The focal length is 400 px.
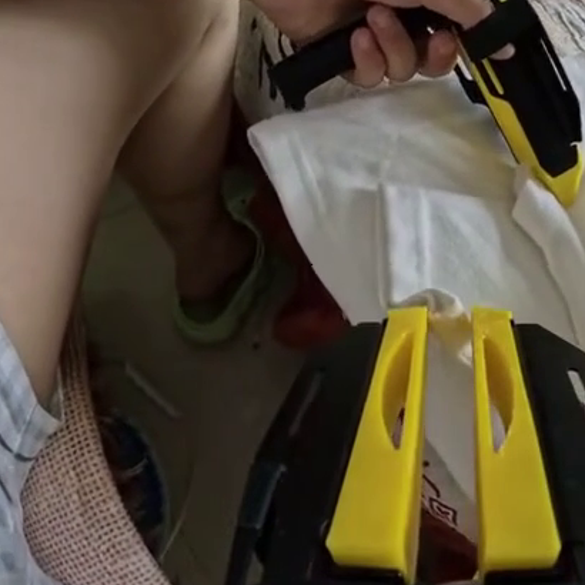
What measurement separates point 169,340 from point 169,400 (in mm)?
136

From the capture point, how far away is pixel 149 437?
881 mm

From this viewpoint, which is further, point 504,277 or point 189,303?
point 189,303

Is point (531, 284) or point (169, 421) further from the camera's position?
point (169, 421)

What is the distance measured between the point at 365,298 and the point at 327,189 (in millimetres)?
88

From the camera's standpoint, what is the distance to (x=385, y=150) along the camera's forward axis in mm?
306

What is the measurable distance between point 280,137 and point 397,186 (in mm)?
98

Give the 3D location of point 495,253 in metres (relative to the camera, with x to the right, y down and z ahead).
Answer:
(0.154, -0.033, 0.281)

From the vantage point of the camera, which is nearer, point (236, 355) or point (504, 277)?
point (504, 277)

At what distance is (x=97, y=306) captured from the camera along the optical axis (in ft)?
3.203

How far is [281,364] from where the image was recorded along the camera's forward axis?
93.4 cm

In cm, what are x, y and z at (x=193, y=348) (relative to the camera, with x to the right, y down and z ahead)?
(-23.5, 12.5, 95.0)

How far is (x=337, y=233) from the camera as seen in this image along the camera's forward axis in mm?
290

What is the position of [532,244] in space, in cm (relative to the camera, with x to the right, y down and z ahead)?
(19.0, -4.2, 28.0)

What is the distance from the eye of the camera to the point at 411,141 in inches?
12.10

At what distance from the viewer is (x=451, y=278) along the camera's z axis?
0.273m

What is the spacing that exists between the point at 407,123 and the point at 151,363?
0.810 m

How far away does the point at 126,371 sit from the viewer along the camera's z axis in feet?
3.043

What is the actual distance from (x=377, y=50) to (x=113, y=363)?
2.951ft

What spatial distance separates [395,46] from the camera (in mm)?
229

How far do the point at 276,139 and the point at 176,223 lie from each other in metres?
0.403
